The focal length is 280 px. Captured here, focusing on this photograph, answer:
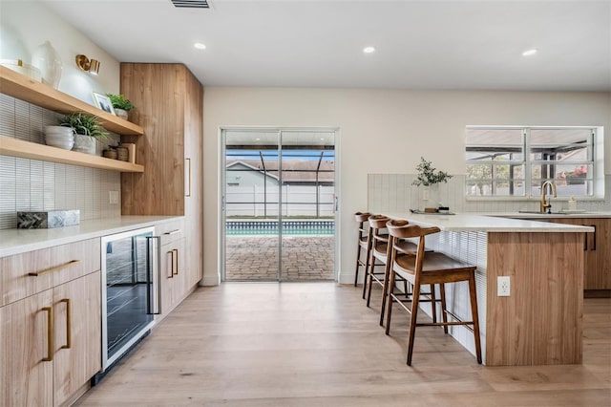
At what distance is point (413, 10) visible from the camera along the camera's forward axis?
214 cm

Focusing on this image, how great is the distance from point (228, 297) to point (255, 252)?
5.78ft

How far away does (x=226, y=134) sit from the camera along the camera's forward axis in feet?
12.4

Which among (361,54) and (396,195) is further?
(396,195)

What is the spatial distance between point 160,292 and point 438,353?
2.20 meters

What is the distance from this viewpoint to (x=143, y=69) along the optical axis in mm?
2996

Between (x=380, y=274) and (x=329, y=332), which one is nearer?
(x=329, y=332)

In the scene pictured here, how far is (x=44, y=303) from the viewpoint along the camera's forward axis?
1282 millimetres

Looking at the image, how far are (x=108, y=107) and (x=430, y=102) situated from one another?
3.65 meters

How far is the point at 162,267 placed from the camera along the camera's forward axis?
2.43 meters

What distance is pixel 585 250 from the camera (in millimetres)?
3148

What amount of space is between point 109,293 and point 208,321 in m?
0.97

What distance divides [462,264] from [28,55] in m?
3.36

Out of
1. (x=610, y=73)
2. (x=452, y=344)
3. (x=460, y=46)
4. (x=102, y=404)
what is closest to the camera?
(x=102, y=404)

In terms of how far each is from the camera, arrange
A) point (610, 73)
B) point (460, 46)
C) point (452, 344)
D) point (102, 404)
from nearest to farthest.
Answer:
point (102, 404)
point (452, 344)
point (460, 46)
point (610, 73)

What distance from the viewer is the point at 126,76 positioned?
2.98 m

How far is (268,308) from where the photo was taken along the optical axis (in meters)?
2.83

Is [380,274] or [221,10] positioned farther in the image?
[380,274]

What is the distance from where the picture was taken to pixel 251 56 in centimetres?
286

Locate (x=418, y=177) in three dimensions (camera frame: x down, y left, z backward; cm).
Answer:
(-34, -148, -372)

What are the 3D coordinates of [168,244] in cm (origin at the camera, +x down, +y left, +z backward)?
(37, 124, -257)

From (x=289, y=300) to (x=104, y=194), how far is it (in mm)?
2123

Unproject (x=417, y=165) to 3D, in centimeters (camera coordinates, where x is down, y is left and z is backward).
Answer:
(-50, -147, -374)
